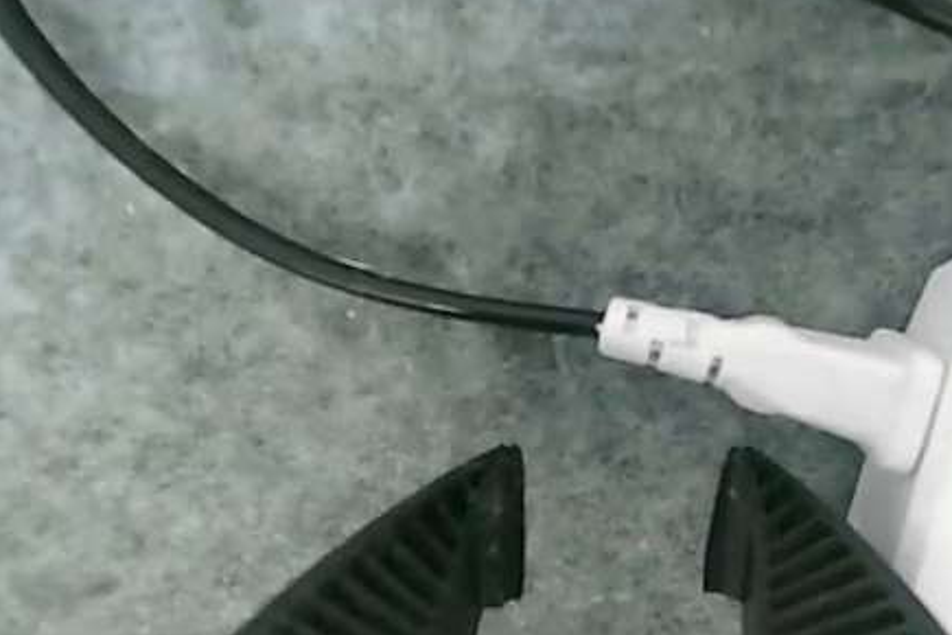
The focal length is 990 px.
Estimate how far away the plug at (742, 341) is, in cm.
11.6
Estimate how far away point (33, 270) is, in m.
0.130
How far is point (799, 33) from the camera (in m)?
0.125
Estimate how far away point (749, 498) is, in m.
0.115
